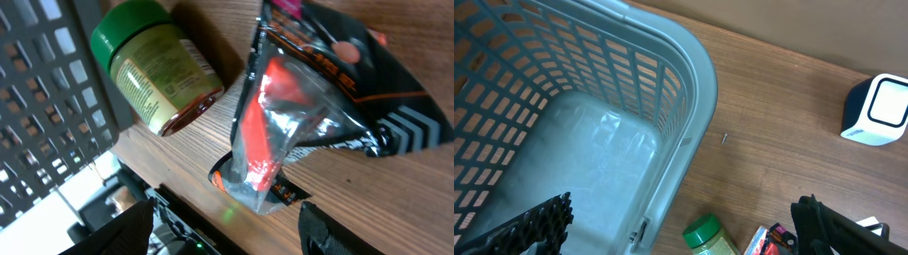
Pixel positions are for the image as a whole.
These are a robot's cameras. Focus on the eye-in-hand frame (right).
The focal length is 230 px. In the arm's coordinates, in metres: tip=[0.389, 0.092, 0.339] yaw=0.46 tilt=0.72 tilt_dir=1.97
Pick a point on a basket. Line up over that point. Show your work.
Basket: at (695, 84)
Spot straight below the gripper: (674, 200)
Gap right in the image ≈ 0.016 m
Gap up in the image ≈ 0.091 m
Image right, in the arm's axes = (cos(yaw), sin(yaw)) = (cos(0.46), sin(0.46)) = (0.896, 0.444)
Image up, in the arm's axes = (-sin(yaw), cos(yaw)) = (-0.444, 0.896)
Move = gap right × image right + gap up × image up = 0.016 × (0.896, 0.444) + 0.091 × (-0.444, 0.896) = (-0.026, 0.089) m
New position = tip + move = (0.389, 0.092) + (-0.026, 0.089) = (0.363, 0.181) m
Distance to move = √((-0.026)² + 0.089²) = 0.093 m
Lined up already (within 0.02 m)? 0.093 ≥ 0.02, so no
